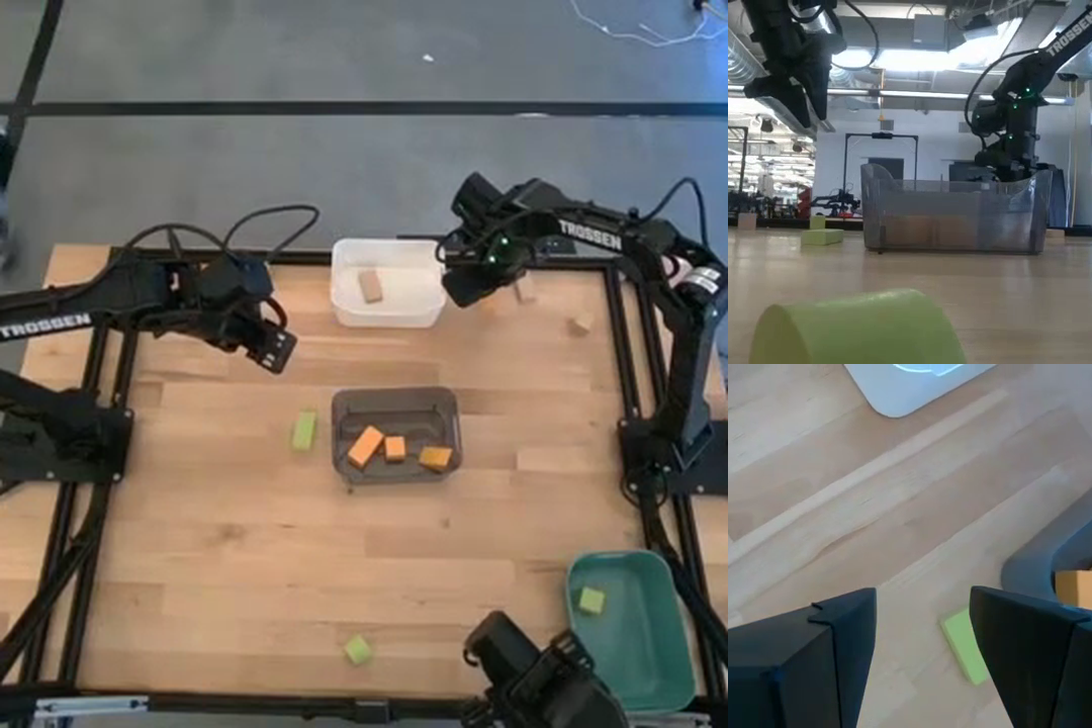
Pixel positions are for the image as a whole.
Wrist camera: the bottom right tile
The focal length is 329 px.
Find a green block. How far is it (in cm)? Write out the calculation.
Pixel: (966, 649)
Opposite edges: (953, 614), (975, 684)
Size in the image = √((975 - 953)² + (684 - 614)²) = 73 px
Physical size ≈ 6.1 cm
Depth = focal length × physical size / size in the image = 329 × 6.1 / 73 = 27.5 cm
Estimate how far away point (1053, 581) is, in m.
0.31
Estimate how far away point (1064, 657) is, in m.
0.06
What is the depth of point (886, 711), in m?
0.27
